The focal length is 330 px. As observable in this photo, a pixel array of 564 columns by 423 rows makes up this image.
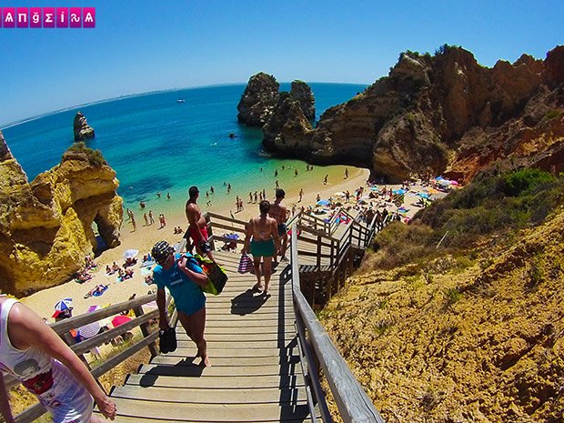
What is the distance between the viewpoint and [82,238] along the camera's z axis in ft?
69.1

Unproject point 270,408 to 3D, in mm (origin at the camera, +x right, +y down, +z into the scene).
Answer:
(-111, 1985, 3361)

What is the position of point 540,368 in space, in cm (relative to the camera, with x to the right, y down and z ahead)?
(192, 117, 245)

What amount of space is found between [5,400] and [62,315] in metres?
11.9

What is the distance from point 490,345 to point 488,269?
1252mm

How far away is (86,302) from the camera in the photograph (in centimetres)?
1672

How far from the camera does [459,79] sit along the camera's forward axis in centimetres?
3444

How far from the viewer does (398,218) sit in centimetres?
1969

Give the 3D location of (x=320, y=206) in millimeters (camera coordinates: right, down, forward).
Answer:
(2945, -342, 25262)

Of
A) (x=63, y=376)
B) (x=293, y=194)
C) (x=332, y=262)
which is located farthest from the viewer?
(x=293, y=194)

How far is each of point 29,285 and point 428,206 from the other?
2094cm

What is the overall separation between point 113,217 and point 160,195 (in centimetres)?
1063

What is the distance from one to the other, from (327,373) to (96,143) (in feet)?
281

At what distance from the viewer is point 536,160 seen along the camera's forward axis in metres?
15.5

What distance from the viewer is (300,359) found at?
3.82 meters

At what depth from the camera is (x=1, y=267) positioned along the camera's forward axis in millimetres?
17967

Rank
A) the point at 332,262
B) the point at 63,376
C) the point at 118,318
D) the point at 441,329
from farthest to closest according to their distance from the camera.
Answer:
the point at 118,318 > the point at 332,262 > the point at 441,329 > the point at 63,376

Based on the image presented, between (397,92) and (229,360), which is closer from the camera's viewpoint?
(229,360)

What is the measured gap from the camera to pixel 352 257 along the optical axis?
1053cm

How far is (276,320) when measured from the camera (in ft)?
17.2

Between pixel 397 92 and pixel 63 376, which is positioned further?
pixel 397 92

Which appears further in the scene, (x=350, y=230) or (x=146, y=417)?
(x=350, y=230)

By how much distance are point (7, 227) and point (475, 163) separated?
3408 centimetres
